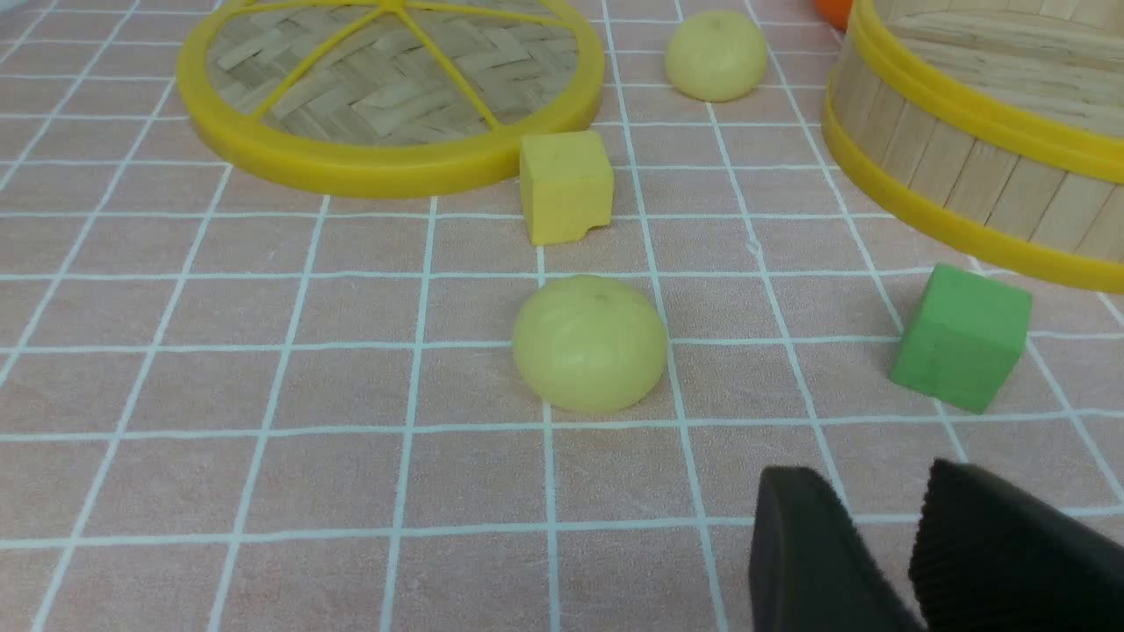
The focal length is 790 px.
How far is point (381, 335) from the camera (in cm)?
30.3
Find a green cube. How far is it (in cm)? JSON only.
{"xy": [966, 332], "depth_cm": 27.6}
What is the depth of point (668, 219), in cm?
36.5
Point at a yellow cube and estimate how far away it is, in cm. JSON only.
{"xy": [564, 159], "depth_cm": 33.4}
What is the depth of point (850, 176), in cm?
39.1
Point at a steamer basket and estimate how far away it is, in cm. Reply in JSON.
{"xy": [364, 97], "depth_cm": 37.5}
